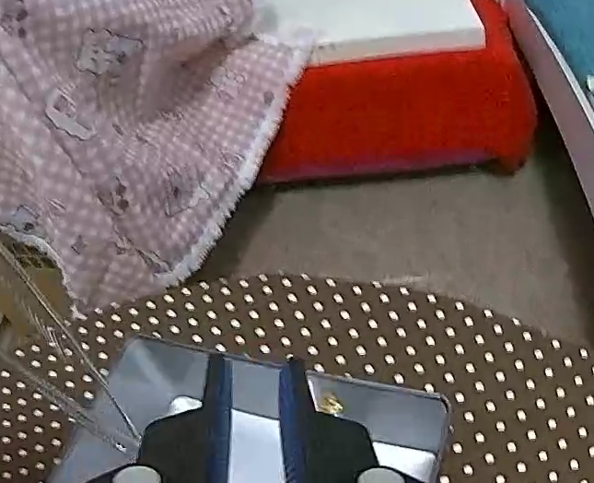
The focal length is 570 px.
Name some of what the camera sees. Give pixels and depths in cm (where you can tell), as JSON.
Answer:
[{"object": "red bench", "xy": [397, 111], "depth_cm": 116.9}, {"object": "silver chain necklace", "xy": [40, 382]}, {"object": "grey metal tray", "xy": [397, 416], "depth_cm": 20.7}, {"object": "brown dotted cloth", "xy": [572, 425], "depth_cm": 24.3}]

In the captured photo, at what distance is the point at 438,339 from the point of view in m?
0.291

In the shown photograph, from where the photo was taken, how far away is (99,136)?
30.94 inches

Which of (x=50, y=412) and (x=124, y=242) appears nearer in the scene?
(x=50, y=412)

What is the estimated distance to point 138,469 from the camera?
0.256 ft

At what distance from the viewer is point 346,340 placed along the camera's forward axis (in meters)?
0.302

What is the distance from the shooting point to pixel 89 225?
0.799m

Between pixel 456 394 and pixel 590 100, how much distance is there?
763 millimetres

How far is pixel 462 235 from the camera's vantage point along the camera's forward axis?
48.21 inches

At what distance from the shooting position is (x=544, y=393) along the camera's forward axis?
0.843 ft

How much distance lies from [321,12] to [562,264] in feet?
2.507

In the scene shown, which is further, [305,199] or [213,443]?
[305,199]

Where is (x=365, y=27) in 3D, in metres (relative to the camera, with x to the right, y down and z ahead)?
(0.149, -0.449, 1.136)

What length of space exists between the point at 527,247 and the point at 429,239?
0.722 ft

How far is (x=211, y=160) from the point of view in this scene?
1078mm

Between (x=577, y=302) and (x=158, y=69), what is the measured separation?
3.040 feet

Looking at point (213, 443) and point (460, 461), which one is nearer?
point (213, 443)

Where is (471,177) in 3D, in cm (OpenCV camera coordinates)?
(42.4, -15.2, 132.5)
